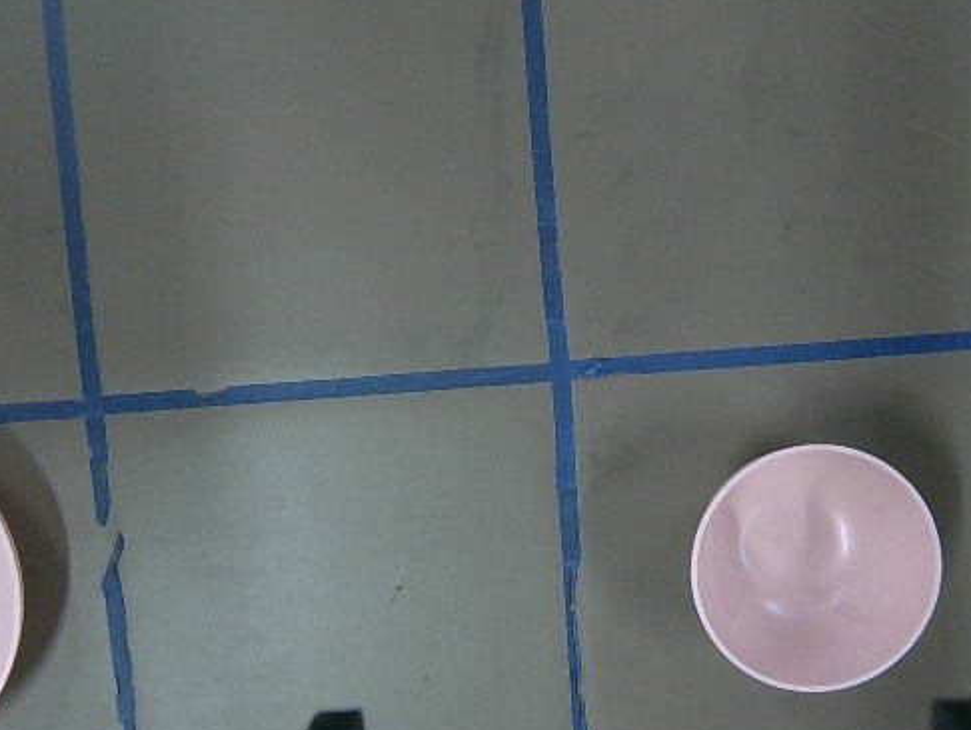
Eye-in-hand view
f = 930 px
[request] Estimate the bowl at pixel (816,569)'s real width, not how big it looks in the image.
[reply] Just about 11.7 cm.
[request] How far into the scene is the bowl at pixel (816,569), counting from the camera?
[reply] It's about 48.2 cm away.
